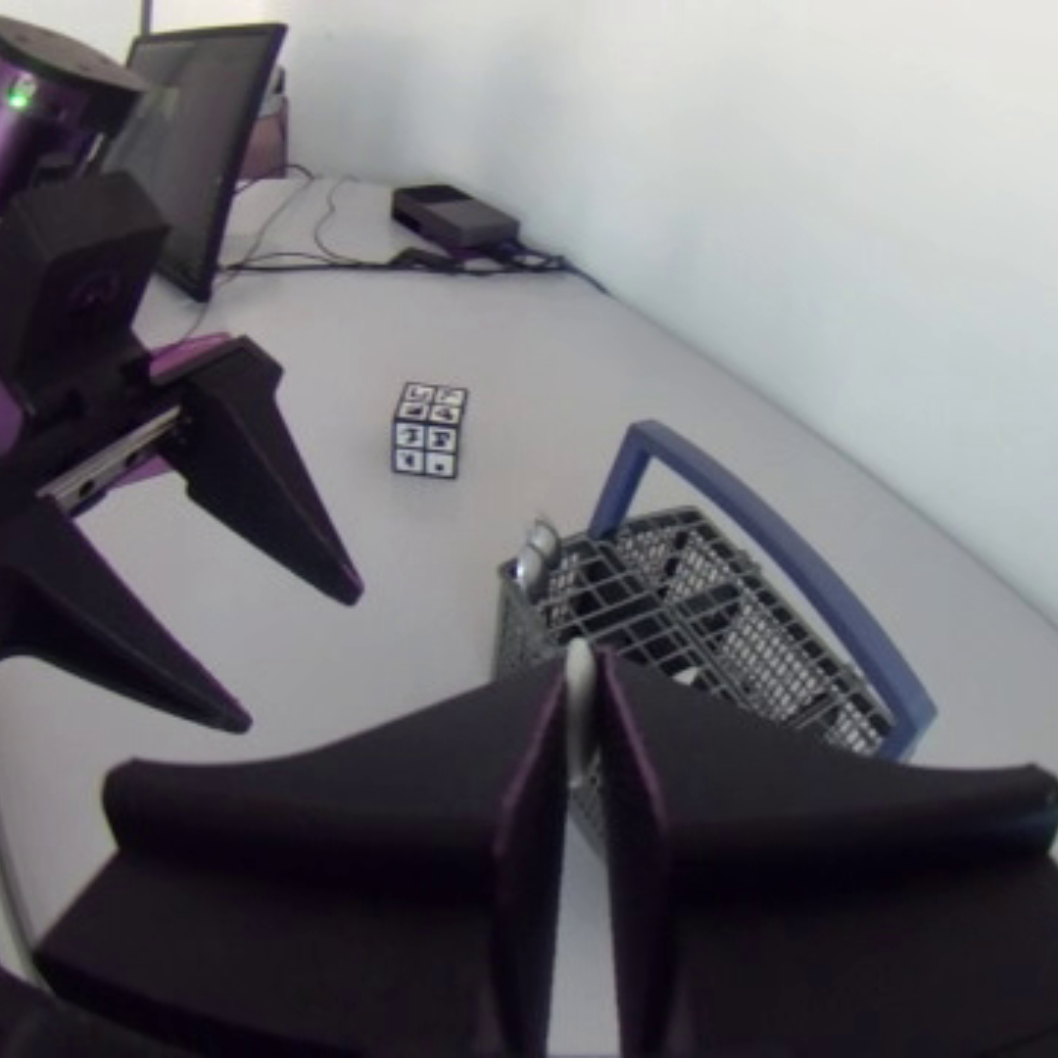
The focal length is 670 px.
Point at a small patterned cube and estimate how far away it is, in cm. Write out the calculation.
Pixel: (427, 424)
Opposite edges: (422, 473), (433, 386)
Span in the image = sqrt((433 - 422)^2 + (473 - 386)^2) = 88 px
Physical span ≈ 8.0 cm
Depth = focal length * physical span / span in the image = 670 * 8.0 / 88 = 60.9 cm
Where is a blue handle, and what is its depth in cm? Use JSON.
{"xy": [650, 442], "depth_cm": 33.8}
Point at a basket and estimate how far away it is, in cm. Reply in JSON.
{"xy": [656, 589], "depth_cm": 37.9}
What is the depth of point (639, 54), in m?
0.787
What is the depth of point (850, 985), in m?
0.028
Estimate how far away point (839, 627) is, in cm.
25.7
